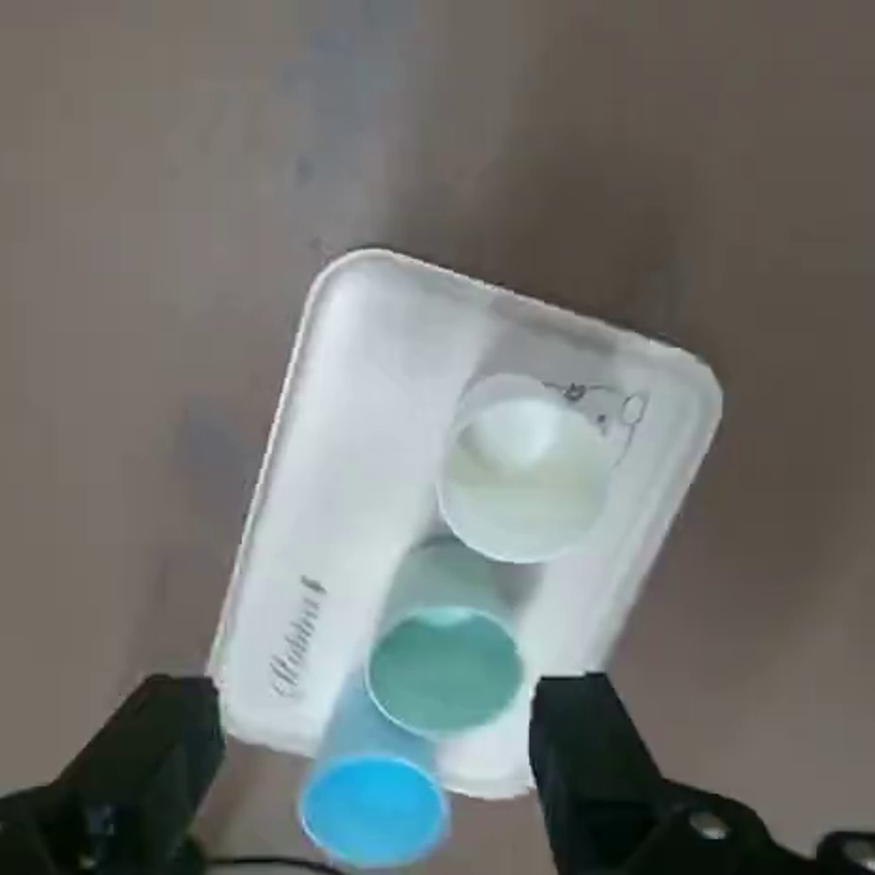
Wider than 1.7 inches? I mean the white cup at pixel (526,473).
yes
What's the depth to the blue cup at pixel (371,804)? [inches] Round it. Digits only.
16
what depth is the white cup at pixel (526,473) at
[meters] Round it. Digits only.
0.40
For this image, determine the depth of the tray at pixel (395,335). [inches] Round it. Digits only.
15
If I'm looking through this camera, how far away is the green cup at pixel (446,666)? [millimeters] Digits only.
398
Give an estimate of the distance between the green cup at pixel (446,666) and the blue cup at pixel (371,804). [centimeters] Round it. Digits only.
10
